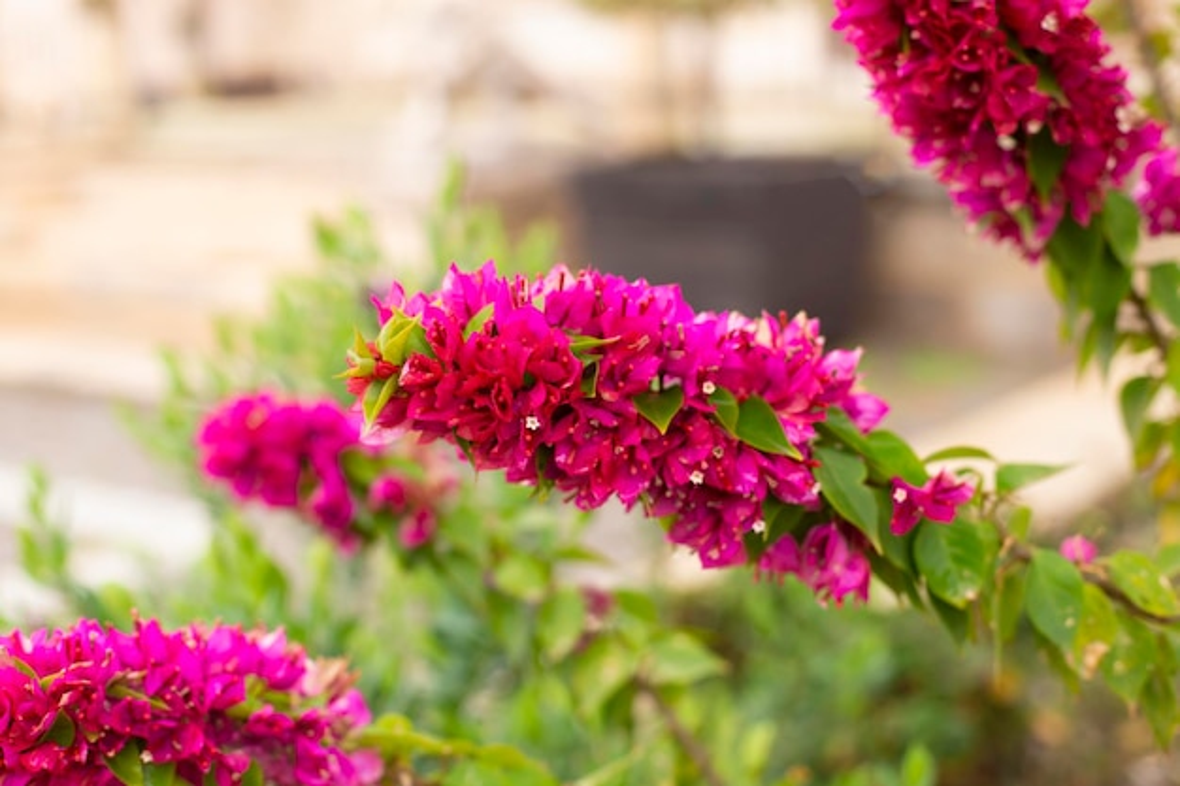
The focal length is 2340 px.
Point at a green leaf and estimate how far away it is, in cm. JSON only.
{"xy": [1054, 598], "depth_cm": 108.4}
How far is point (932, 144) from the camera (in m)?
1.145
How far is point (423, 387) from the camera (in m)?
0.930
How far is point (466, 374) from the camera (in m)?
0.929
